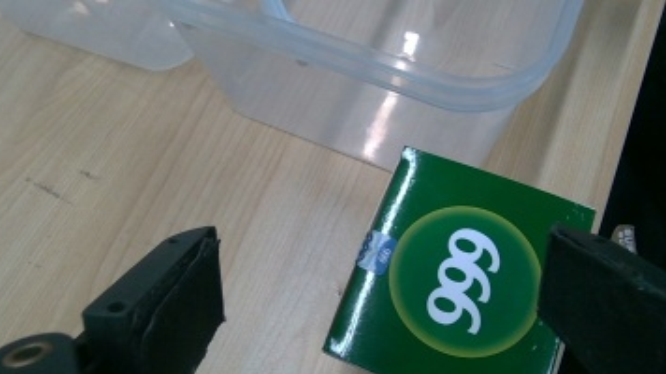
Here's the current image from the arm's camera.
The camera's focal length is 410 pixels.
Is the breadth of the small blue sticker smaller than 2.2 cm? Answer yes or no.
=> yes
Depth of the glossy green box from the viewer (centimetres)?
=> about 14.2 cm
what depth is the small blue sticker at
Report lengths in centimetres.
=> about 15.2 cm
